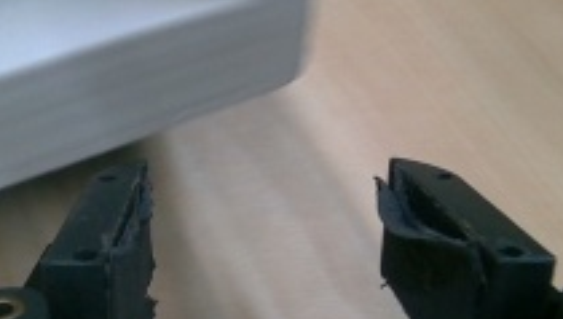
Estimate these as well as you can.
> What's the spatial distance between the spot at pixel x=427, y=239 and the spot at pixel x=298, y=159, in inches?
3.0
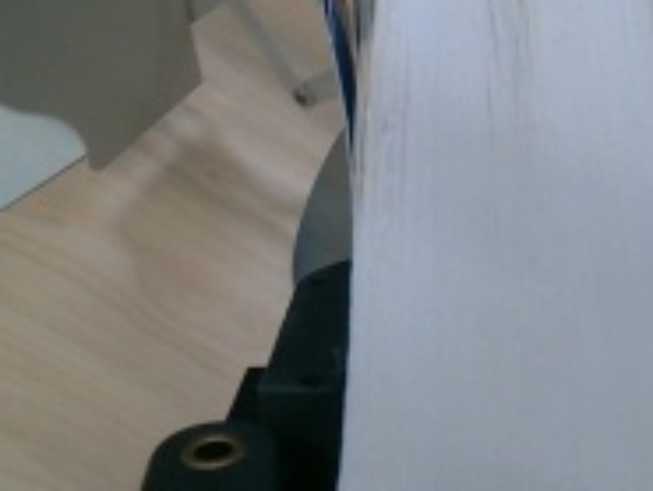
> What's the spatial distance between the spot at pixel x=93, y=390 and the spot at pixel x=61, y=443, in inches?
1.0
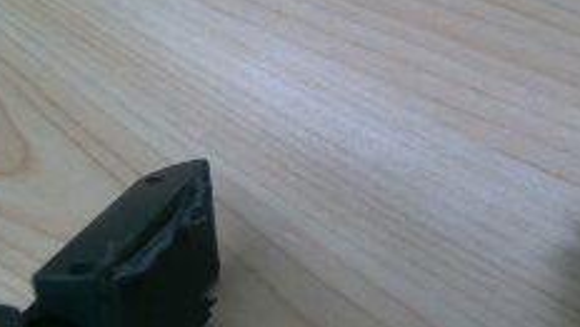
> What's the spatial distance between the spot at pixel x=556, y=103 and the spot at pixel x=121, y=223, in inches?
3.7
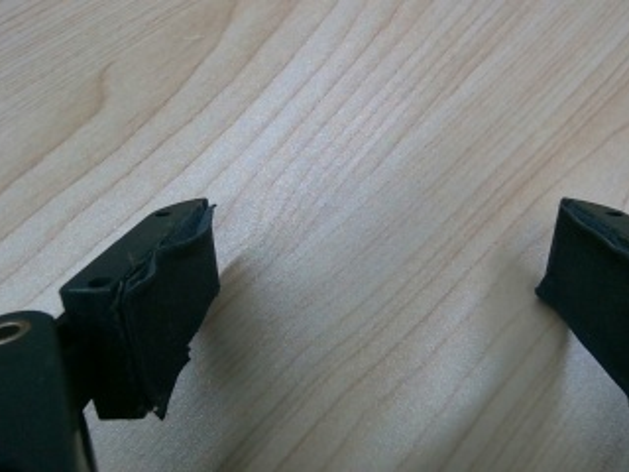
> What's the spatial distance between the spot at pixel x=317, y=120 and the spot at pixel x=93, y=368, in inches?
3.3
